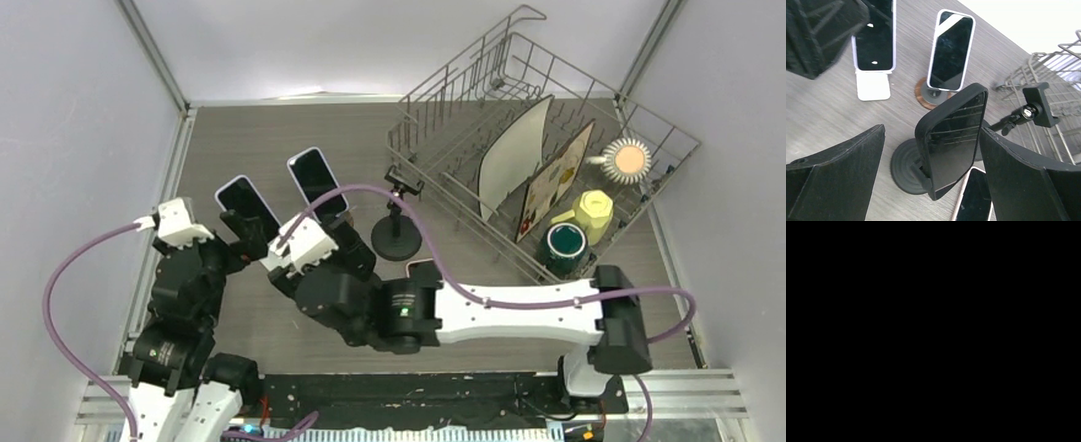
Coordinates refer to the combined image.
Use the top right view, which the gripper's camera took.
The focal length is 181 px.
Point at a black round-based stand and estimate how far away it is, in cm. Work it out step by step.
Location: (903, 172)
Opposite edges: (901, 144), (910, 193)
Apparent span = √((910 − 901)² + (193 − 144)²) = 50 px
Real span ≈ 9.7 cm
Distance = focal length × real span ÷ apparent span = 181 × 9.7 ÷ 50 = 35.1 cm
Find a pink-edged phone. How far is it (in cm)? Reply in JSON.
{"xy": [975, 195], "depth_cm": 37.9}
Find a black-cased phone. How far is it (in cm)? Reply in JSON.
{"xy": [952, 135], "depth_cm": 15.0}
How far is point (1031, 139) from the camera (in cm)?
49.2
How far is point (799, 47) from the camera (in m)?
0.095
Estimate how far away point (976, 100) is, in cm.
14.5
